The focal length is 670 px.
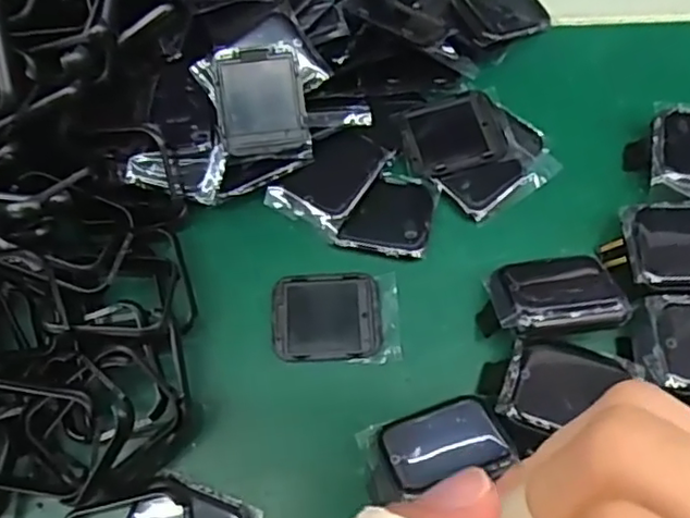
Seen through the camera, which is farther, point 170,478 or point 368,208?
point 368,208

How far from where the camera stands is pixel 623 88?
29.1 centimetres

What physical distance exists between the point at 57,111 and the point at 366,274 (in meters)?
0.136

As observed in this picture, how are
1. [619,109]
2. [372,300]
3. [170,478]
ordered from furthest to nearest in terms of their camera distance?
[619,109], [372,300], [170,478]

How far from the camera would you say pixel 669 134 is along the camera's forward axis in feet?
0.864

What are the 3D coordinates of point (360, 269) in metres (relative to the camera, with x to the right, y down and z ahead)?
(0.006, 0.004, 0.259)

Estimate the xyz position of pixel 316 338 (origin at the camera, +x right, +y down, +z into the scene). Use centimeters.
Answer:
(-1.1, 3.0, 25.2)

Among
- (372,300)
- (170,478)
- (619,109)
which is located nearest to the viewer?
(170,478)

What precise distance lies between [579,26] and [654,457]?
0.807 ft

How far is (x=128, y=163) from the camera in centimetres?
24.7

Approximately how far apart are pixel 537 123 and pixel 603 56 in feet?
0.167

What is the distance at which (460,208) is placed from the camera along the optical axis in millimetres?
265

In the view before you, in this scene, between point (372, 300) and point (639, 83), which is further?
point (639, 83)

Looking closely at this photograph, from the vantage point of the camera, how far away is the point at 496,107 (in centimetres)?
27.6

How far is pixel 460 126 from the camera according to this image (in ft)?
0.897

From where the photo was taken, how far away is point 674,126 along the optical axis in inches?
10.41

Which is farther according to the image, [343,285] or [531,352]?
[343,285]

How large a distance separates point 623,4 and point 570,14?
26 mm

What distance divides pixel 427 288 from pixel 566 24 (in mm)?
142

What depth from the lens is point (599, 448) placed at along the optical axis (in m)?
0.106

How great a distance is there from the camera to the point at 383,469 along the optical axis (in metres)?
0.220

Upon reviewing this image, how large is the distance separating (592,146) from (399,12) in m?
0.099

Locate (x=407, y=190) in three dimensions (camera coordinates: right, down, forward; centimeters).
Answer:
(2.5, -2.7, 26.9)
